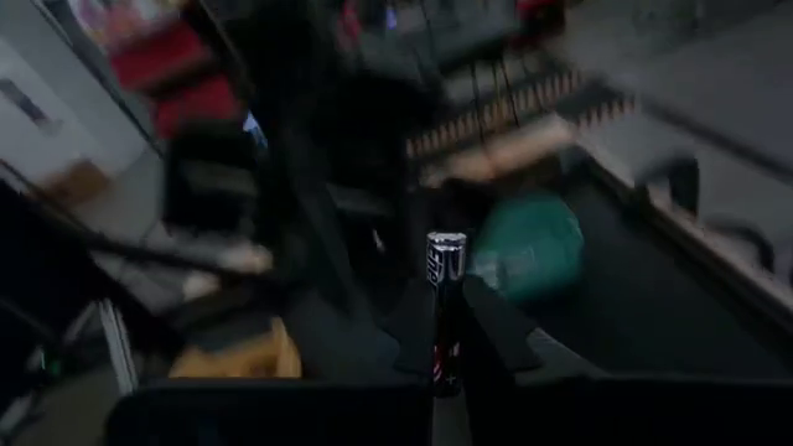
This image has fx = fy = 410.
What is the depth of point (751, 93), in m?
1.901
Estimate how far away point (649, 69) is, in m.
2.401
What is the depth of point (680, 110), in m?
1.988
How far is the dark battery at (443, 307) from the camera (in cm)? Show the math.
Actual span: about 4.1 cm
Edges: (440, 397), (447, 233)
Span in pixels = sqrt((447 - 440)^2 + (397 - 233)^2) = 164 px
Depth = focal length * actual span / span in pixels = 410 * 4.1 / 164 = 10.2 cm
